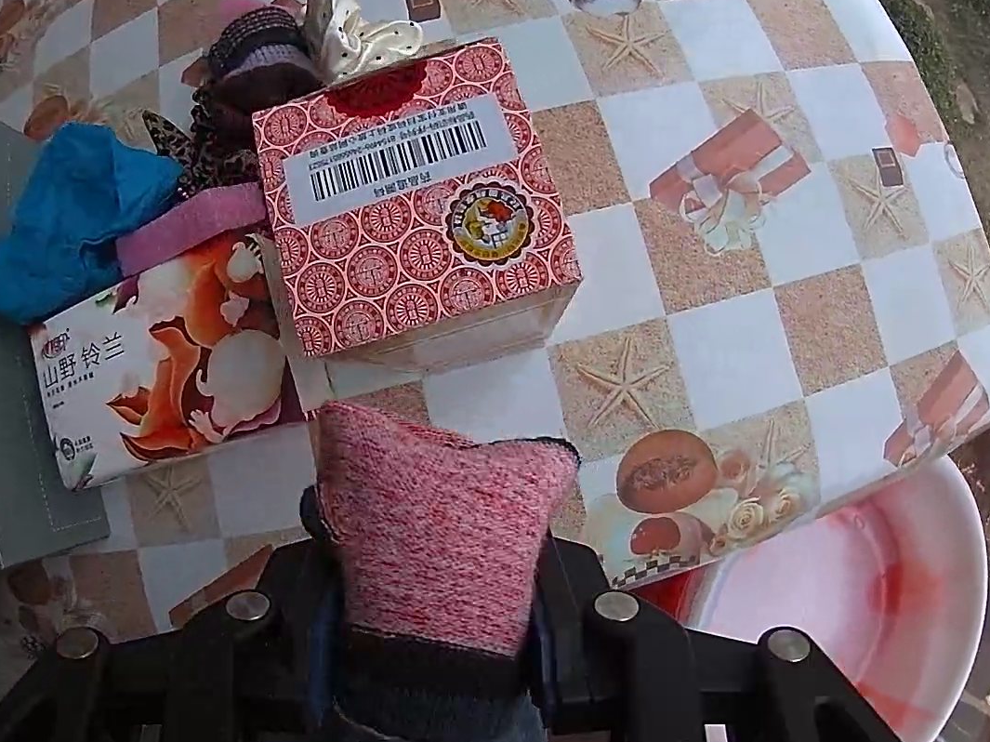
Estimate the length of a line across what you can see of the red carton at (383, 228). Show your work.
True span ≈ 7.5 cm
Edges: (280, 260), (551, 179)
Span in pixels = √((551 - 280)² + (260 - 179)²) = 283 px
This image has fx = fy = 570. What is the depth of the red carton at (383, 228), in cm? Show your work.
Depth = focal length · true span / span in pixels = 570 · 7.5 / 283 = 15.1 cm
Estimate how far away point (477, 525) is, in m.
0.084
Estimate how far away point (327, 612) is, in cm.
7.9
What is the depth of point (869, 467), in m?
0.250
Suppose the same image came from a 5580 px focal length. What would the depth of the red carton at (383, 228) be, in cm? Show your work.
Depth = focal length · true span / span in pixels = 5580 · 7.5 / 283 = 147.9 cm
